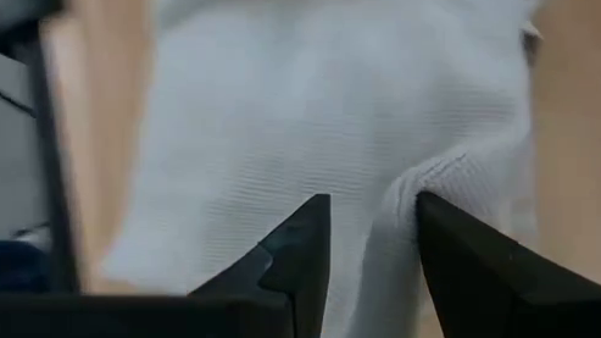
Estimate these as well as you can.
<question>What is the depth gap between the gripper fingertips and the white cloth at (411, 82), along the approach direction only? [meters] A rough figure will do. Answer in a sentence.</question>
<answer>For the fingertips to be even with the white cloth at (411, 82), the arm must advance 0.02 m.</answer>
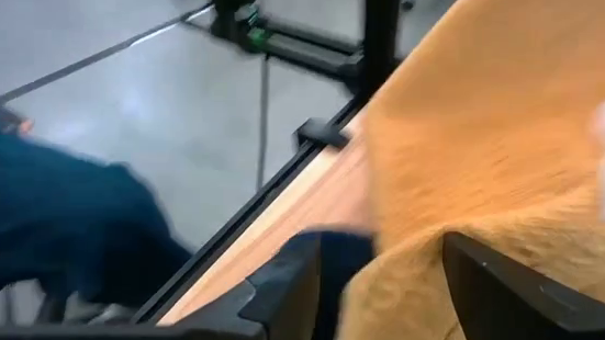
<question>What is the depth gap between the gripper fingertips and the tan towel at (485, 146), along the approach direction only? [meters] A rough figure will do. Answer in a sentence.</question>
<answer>For the fingertips to be even with the tan towel at (485, 146), the arm must advance 0.04 m.</answer>
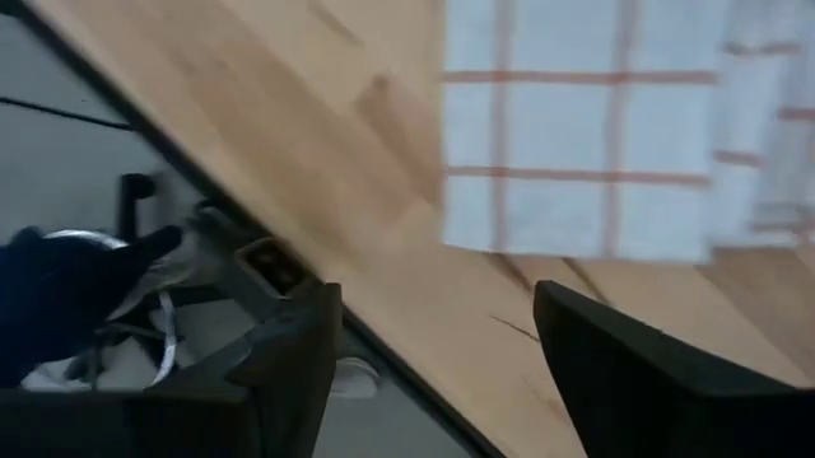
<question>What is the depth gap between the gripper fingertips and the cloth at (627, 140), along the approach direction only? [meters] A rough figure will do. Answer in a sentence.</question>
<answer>For the fingertips to be even with the cloth at (627, 140), the arm must advance 0.12 m.</answer>
